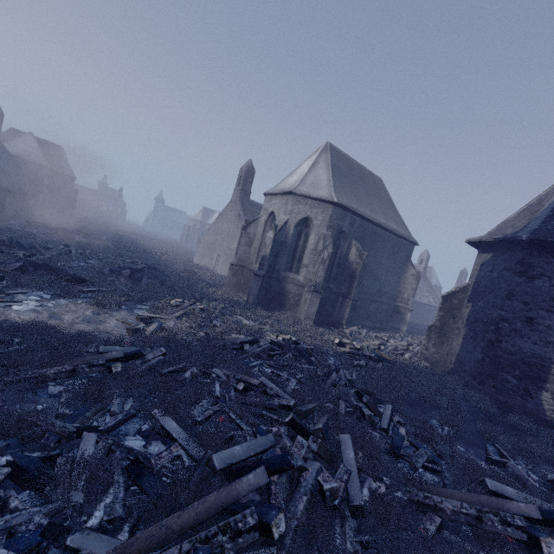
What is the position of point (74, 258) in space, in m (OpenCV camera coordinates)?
(-12.16, -1.11, 16.59)

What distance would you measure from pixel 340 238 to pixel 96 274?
548 inches

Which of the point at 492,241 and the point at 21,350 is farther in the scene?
the point at 492,241

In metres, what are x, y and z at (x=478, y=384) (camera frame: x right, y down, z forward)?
(8.79, 4.71, 12.09)

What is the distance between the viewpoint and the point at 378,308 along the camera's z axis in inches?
843

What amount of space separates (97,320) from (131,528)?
7297 mm

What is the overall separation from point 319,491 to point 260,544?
45.2 inches

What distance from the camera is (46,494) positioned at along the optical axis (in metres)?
3.26

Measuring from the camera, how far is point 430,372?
13680 mm

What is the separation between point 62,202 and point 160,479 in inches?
2431

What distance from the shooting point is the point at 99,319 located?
910cm

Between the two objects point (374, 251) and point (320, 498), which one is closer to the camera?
point (320, 498)

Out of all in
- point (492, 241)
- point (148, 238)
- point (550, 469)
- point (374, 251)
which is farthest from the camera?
point (148, 238)

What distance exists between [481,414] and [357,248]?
1055 cm

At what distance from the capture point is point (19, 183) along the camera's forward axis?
29297 millimetres

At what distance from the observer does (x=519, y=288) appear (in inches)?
454

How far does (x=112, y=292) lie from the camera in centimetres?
1155

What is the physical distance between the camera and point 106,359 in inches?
237

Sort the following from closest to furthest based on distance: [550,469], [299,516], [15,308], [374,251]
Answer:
1. [299,516]
2. [550,469]
3. [15,308]
4. [374,251]

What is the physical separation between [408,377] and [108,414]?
34.6ft

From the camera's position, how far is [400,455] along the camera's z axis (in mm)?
6074

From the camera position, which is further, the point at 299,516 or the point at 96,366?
the point at 96,366

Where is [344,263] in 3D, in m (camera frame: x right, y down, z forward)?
(4.52, -0.89, 18.42)
